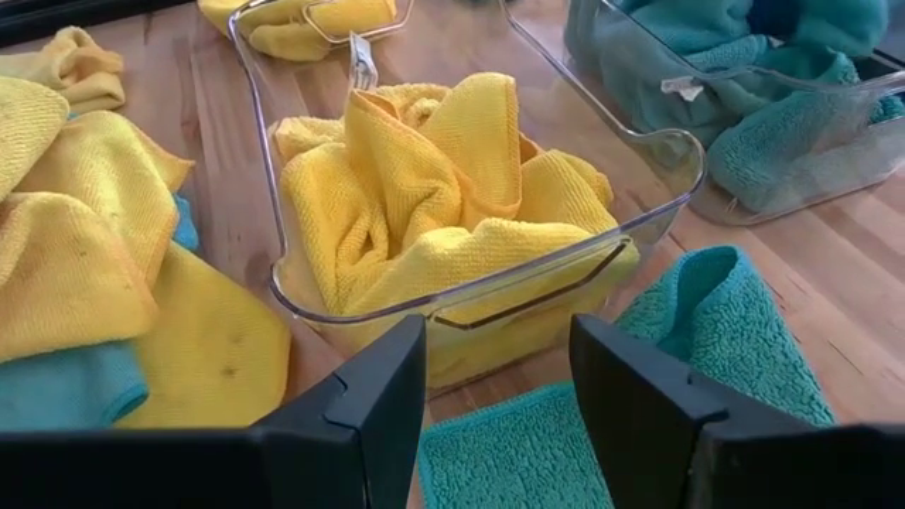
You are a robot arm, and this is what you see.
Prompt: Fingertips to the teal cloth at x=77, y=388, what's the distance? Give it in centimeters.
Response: 23.4 cm

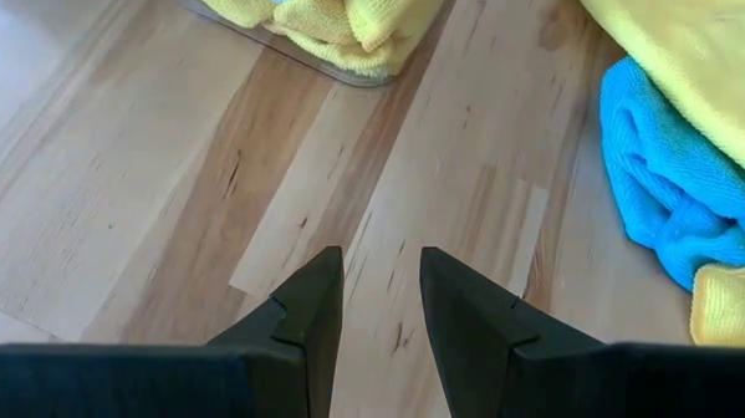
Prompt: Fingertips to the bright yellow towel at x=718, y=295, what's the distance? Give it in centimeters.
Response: 18.2 cm

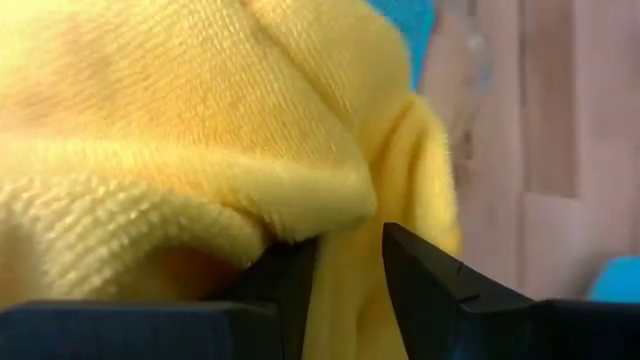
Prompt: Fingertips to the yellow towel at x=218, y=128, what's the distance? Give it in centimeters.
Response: 5.7 cm

